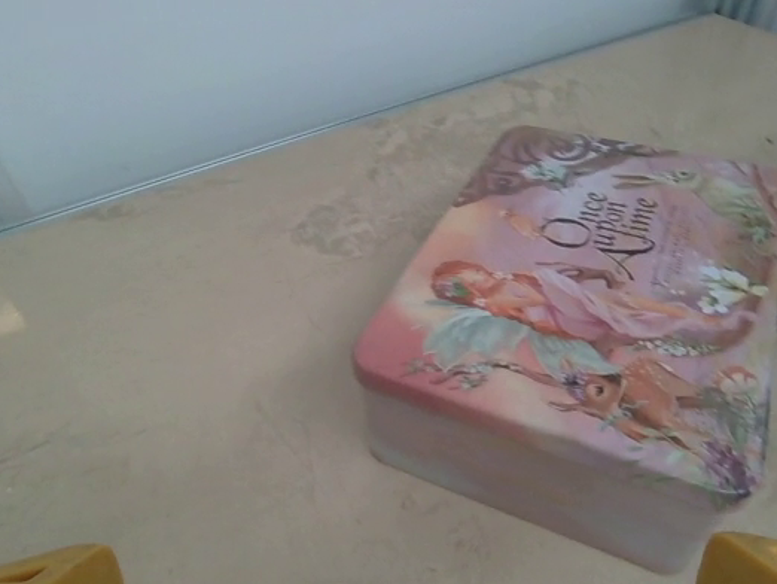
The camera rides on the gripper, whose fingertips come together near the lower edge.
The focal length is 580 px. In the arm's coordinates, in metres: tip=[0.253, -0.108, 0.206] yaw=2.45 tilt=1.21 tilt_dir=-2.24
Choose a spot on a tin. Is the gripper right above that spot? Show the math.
Tin: at (584, 353)
Where the gripper would land: below the picture
Gap right in the picture: about 0.077 m
Gap up in the picture: about 0.142 m
Picture right, in the arm's axes = (cos(yaw), sin(yaw)) = (cos(2.45), sin(2.45)) = (-0.770, 0.638)
Picture up, in the arm's axes = (-sin(yaw), cos(yaw)) = (-0.638, -0.770)
Move = gap right * picture right + gap up * picture up = 0.077 * (-0.770, 0.638) + 0.142 * (-0.638, -0.770) = (-0.150, -0.060) m
Target = tip + move = (0.253, -0.108) + (-0.150, -0.060) = (0.103, -0.168) m
Length of the move = sqrt((-0.150)^2 + (-0.060)^2) = 0.162 m
Lined up (within 0.02 m)? 0.162 >= 0.02, so no
